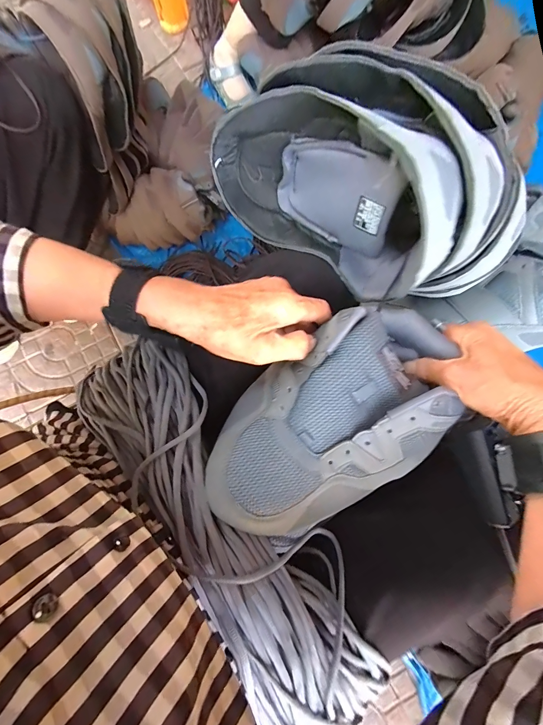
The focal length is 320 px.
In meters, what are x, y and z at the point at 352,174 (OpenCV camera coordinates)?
(0.073, -0.169, 0.287)

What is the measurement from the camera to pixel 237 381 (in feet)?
1.014

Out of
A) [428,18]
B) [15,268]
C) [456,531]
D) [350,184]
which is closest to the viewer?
[15,268]

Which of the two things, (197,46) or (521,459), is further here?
(197,46)

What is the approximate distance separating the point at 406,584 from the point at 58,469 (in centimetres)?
28.3

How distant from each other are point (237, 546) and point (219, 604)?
4.2 cm

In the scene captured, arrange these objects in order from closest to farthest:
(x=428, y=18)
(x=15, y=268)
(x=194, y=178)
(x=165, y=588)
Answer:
(x=165, y=588) → (x=15, y=268) → (x=428, y=18) → (x=194, y=178)

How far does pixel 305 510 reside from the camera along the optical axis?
259 millimetres

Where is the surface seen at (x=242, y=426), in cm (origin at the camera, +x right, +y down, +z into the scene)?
(-2.5, 5.4, 26.7)

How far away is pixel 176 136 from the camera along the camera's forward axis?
2.320 ft

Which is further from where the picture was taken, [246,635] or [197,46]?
[197,46]

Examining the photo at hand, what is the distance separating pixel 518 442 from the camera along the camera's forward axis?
0.680 feet

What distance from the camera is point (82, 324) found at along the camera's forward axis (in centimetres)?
76.2

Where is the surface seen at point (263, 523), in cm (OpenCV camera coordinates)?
(-0.6, 12.7, 24.8)

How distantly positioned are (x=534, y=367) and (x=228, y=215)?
754 millimetres

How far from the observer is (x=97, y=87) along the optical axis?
0.494 metres

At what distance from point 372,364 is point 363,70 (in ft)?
0.732

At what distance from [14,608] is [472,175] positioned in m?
0.380

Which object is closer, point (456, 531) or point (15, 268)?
point (15, 268)

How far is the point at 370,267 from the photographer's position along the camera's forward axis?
0.334 m

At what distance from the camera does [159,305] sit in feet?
0.789

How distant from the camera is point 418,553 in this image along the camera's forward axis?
0.272 metres

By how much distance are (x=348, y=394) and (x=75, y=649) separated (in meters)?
0.215
